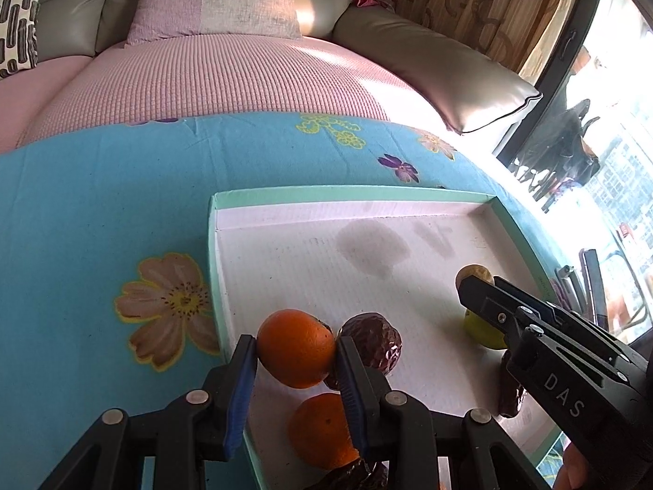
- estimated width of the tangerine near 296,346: 3.2 cm
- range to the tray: 18.9 cm
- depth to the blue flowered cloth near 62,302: 13.2 cm
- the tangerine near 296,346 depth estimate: 10.5 cm
